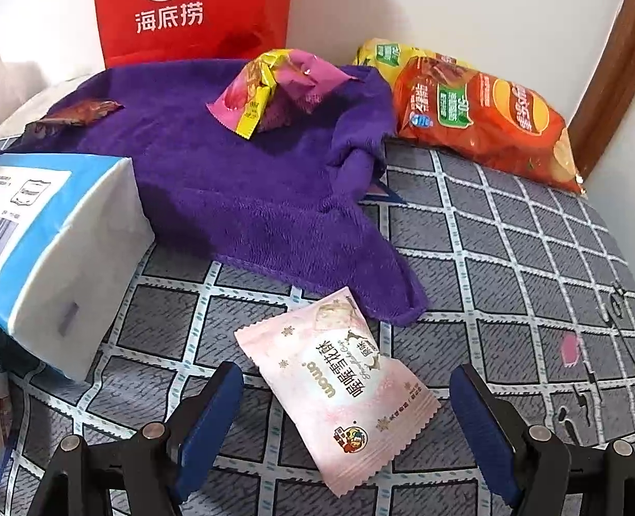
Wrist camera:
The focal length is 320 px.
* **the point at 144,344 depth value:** 124 millimetres.
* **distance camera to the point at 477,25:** 304 millimetres.
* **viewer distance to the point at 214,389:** 89 millimetres.
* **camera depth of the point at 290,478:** 94 millimetres.
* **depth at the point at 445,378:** 121 millimetres.
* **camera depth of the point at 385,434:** 95 millimetres.
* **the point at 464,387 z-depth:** 90 millimetres.
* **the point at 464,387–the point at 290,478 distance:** 70 millimetres.
